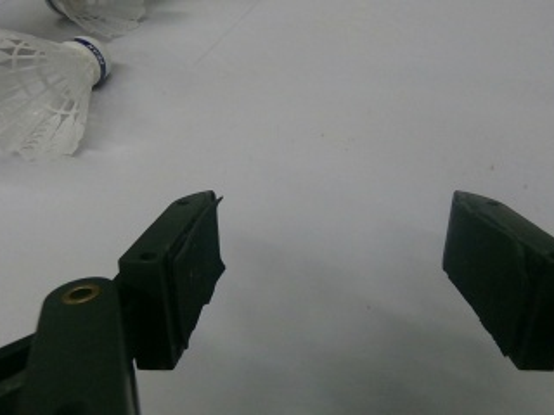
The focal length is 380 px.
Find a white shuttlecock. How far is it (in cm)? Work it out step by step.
Pixel: (18, 78)
Edges: (15, 150), (25, 35)
Span in the image = sqrt((25 - 15)^2 + (150 - 35)^2) = 115 px
Real span: about 5.6 cm
Distance = focal length * real span / span in the image = 380 * 5.6 / 115 = 18.5 cm
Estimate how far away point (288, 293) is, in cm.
12.9
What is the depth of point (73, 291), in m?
0.066
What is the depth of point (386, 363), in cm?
11.2
